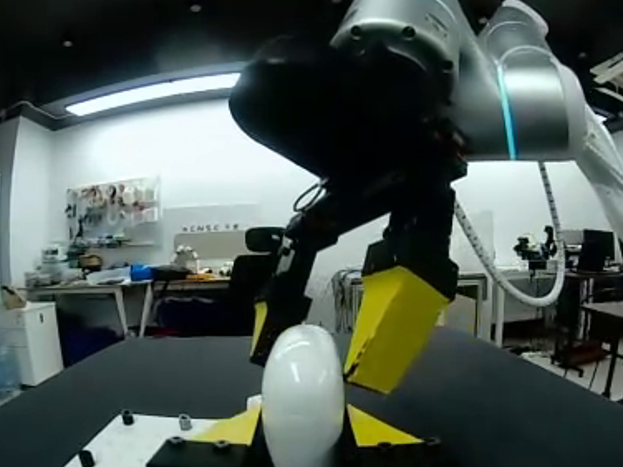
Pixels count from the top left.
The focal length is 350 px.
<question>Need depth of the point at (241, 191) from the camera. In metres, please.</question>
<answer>3.152 m.</answer>
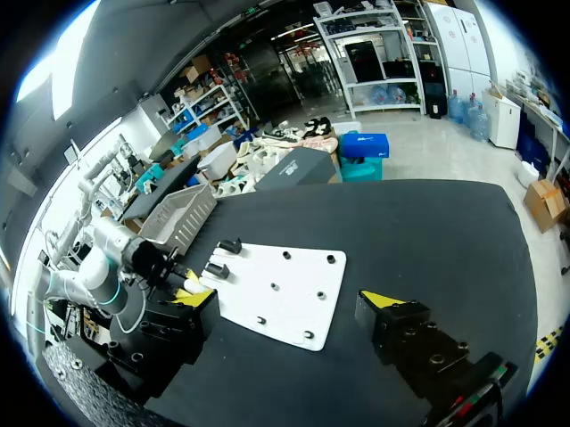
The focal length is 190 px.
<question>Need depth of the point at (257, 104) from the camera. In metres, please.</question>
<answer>3.551 m.</answer>
